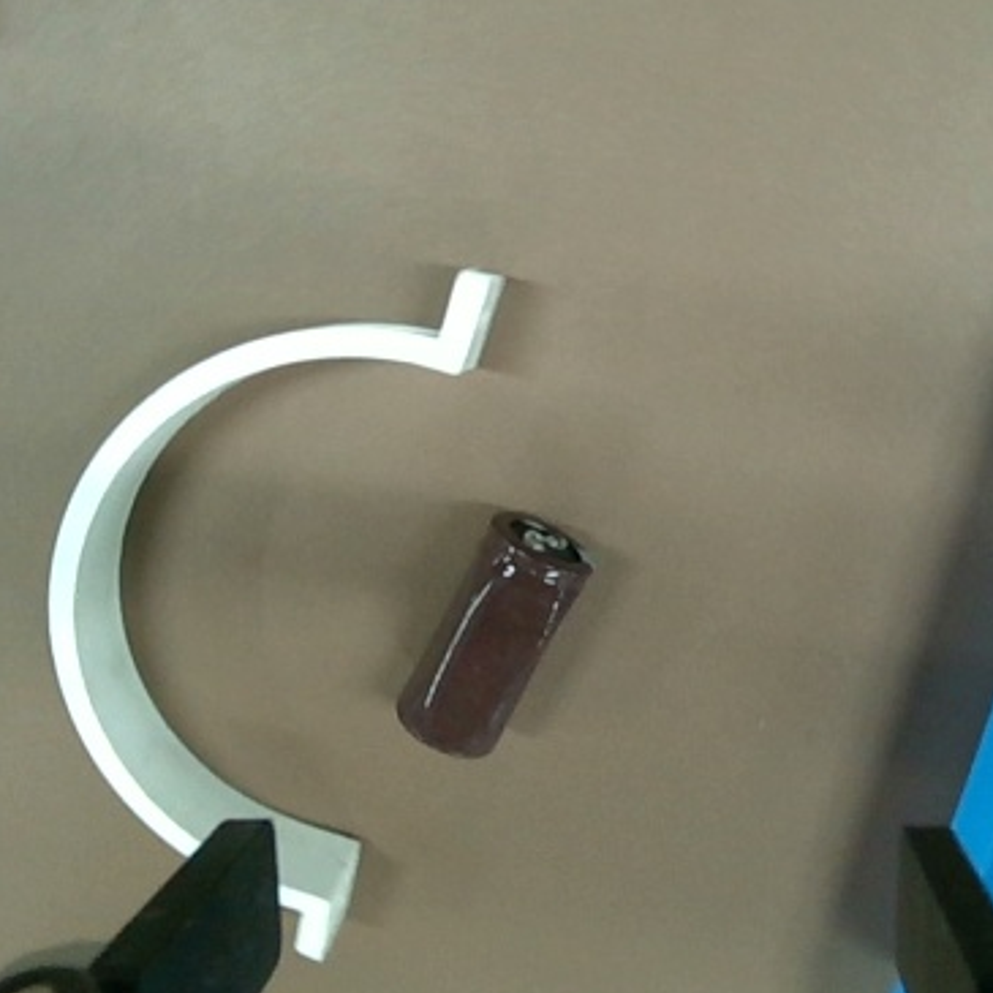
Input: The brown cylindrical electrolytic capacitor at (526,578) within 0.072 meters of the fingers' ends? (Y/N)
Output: N.
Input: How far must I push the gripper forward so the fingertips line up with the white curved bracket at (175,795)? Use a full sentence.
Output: In the gripper's forward direction, the gap from the tips to the white curved bracket at (175,795) measures 12.4 centimeters.
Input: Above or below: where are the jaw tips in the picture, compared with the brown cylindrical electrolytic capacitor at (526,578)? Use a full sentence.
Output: The jaw tips appear below the brown cylindrical electrolytic capacitor at (526,578) in the picture.
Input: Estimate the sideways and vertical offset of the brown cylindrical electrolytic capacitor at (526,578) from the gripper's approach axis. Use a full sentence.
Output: The alignment correction needed for the brown cylindrical electrolytic capacitor at (526,578) in the tool frame is 2.2 centimeters to the left and 2.9 centimeters up.
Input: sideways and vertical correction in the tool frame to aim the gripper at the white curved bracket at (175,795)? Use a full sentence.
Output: The alignment correction needed for the white curved bracket at (175,795) in the tool frame is 12.3 centimeters to the left and 3.6 centimeters down.
